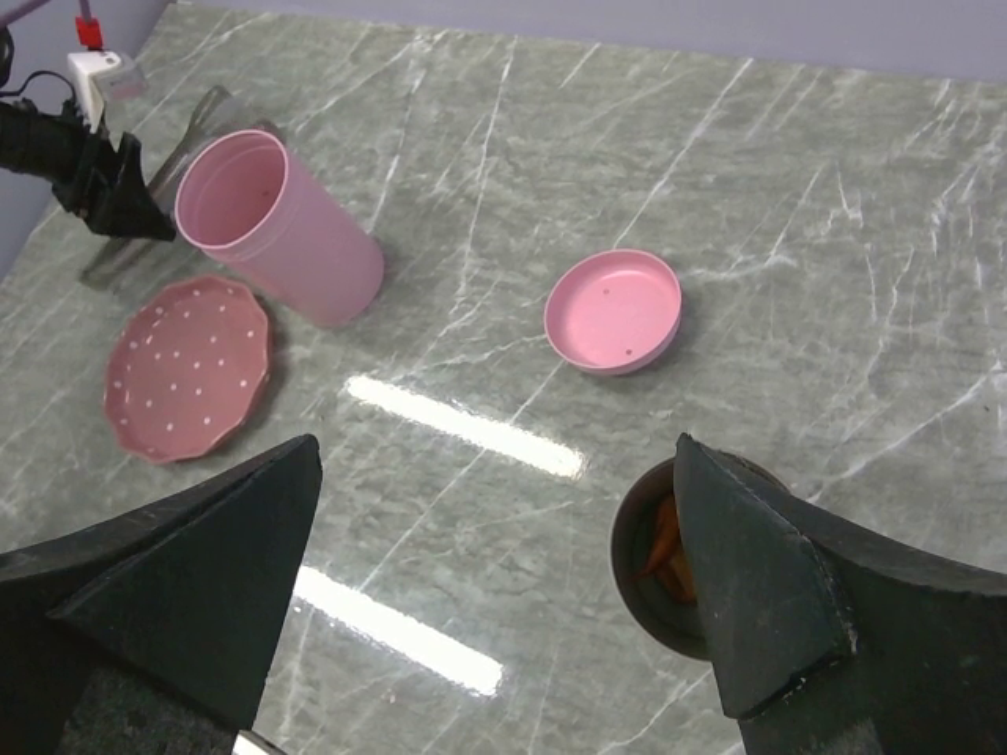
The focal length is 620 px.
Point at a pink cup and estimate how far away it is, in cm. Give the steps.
Location: (323, 250)
Edge pixels: (199, 156), (357, 314)
Apparent span = sqrt((357 - 199)^2 + (314 - 156)^2) = 223 px
Physical span ≈ 18.4 cm
Distance = focal length * physical span / apparent span = 620 * 18.4 / 223 = 51.2 cm
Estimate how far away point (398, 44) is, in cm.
69.6
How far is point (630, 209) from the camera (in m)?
0.554
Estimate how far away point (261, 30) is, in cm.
76.9
